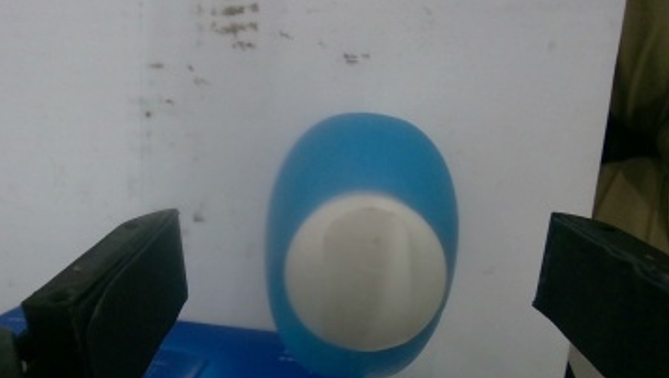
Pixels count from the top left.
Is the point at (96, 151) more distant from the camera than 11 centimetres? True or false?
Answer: true
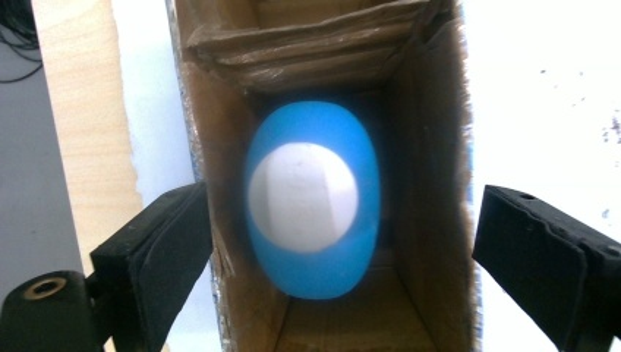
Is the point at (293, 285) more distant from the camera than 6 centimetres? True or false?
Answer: true
